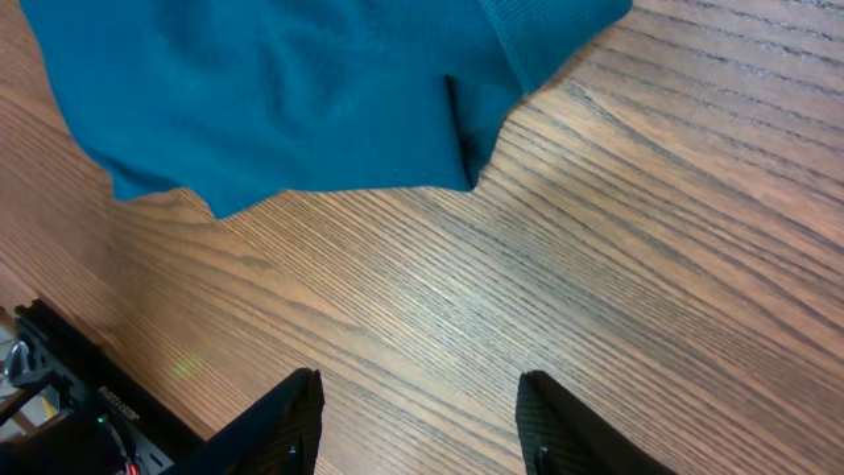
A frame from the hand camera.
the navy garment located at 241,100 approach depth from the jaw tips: 16 centimeters
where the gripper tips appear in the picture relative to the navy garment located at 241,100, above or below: Below
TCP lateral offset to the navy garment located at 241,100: Left: 9 centimeters
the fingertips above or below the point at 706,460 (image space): Above
